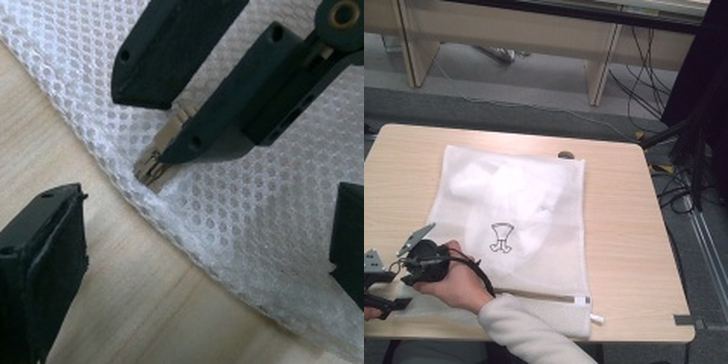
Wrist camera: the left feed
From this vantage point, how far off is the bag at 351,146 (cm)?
12.9
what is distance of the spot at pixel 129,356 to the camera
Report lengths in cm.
10.1
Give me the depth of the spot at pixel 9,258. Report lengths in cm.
6.1
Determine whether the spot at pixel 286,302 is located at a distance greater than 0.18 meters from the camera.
nope
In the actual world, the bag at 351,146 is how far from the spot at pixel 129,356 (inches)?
3.8
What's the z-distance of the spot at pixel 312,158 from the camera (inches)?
5.0
